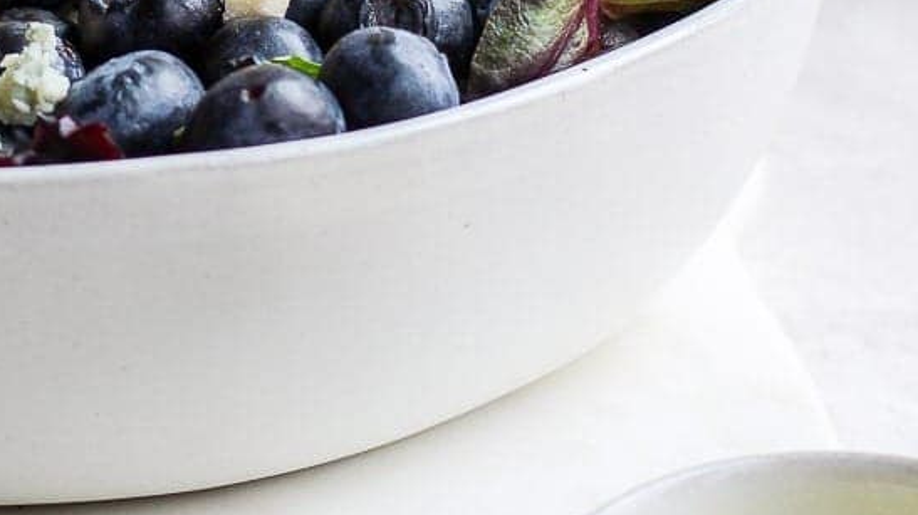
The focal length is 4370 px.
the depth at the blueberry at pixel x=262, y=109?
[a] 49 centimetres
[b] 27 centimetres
[a]
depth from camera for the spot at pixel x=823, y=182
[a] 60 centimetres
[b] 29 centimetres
[a]
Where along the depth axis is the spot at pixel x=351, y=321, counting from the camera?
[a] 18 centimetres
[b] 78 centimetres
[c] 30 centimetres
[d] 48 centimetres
[d]
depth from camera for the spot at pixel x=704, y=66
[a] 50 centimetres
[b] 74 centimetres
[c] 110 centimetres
[a]
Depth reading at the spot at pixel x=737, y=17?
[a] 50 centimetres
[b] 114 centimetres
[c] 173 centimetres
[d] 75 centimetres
[a]
